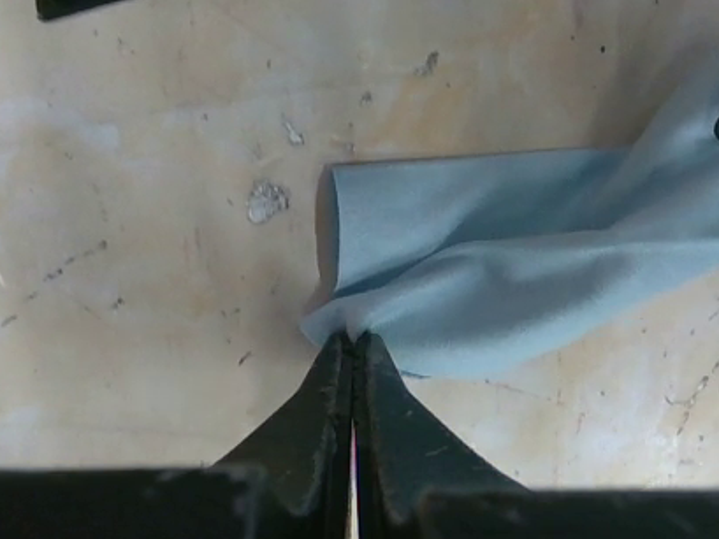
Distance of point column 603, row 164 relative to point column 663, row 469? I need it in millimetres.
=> about 92 mm
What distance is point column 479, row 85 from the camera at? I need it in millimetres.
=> about 146 mm
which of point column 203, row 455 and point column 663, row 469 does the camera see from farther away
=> point column 663, row 469
